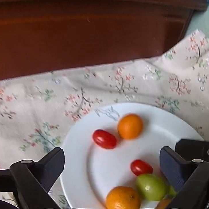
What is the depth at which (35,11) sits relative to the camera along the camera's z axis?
0.239 metres

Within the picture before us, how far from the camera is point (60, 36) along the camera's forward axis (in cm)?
28.5

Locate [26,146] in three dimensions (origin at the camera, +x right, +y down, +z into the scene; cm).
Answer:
(-9.3, 5.1, 24.0)

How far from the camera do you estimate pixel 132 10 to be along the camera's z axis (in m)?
0.305

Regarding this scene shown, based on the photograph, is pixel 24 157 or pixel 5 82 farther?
pixel 5 82

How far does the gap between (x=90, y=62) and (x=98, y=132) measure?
143 millimetres

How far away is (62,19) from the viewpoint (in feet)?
0.871

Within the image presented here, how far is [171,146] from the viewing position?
280mm

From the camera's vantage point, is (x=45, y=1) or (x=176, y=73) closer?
(x=45, y=1)

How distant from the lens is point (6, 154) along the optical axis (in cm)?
22.7

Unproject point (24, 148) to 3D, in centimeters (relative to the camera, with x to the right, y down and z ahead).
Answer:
(-9.5, 5.1, 23.7)

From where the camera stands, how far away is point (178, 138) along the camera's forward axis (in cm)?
28.8

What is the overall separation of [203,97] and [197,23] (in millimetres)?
153

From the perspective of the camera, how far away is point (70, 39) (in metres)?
0.299

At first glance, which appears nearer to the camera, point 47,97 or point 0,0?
point 0,0

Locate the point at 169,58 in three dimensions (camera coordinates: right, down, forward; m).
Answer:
(0.129, -0.091, 0.408)

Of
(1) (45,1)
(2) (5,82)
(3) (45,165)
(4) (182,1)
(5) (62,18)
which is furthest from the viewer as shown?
(4) (182,1)

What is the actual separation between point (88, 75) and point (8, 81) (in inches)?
5.12

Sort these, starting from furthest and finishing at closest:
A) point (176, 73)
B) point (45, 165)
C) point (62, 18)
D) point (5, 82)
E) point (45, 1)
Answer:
point (176, 73)
point (5, 82)
point (62, 18)
point (45, 1)
point (45, 165)

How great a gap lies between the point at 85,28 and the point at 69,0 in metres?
0.056

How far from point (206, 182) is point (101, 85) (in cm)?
28.1

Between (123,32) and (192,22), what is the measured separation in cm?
17.4

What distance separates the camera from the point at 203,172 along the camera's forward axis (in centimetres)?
8.9
